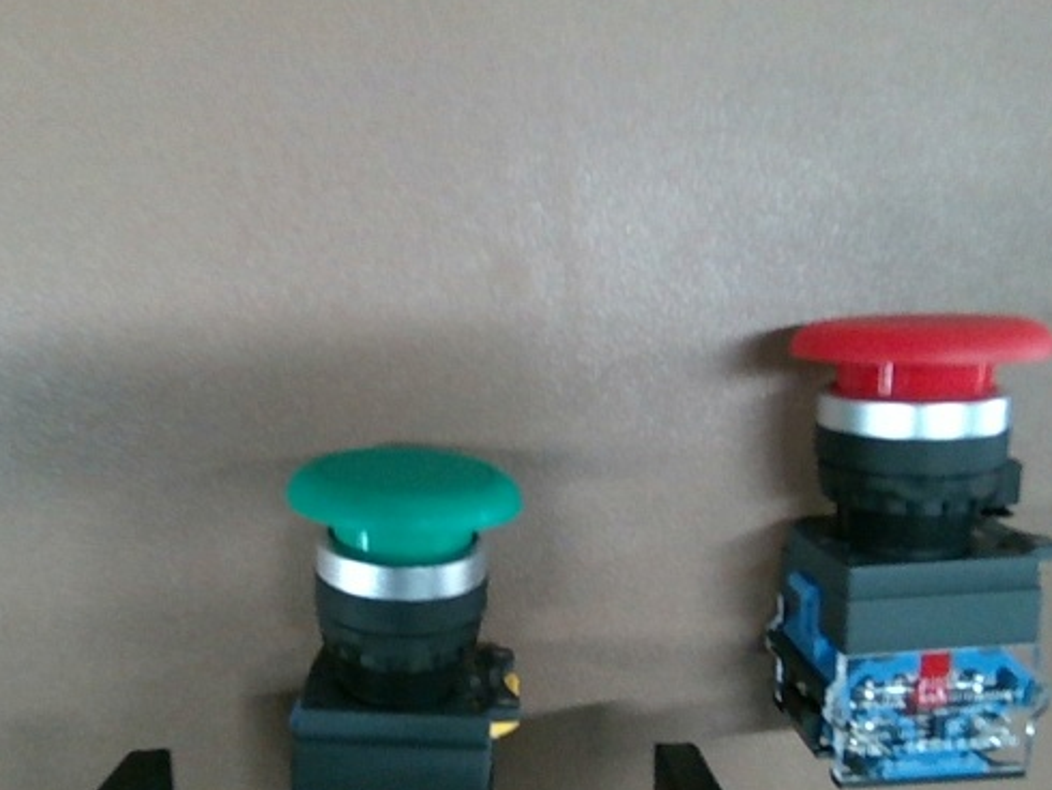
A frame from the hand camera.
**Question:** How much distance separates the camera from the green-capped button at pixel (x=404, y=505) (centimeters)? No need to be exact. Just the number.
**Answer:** 13

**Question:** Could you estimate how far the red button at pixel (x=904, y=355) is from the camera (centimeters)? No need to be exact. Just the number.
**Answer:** 13

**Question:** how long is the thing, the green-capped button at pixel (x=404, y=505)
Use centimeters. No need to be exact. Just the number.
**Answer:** 4

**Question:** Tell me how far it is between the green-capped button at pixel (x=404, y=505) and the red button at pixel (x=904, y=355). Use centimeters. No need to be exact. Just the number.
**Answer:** 8

